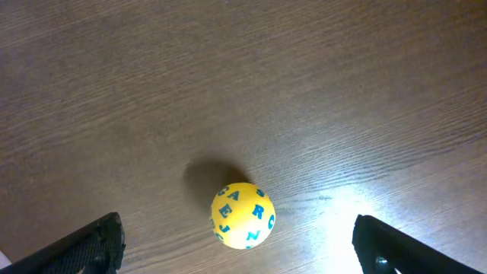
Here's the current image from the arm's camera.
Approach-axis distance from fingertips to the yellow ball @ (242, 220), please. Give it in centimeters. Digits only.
10.1

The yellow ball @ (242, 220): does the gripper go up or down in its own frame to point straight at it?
down

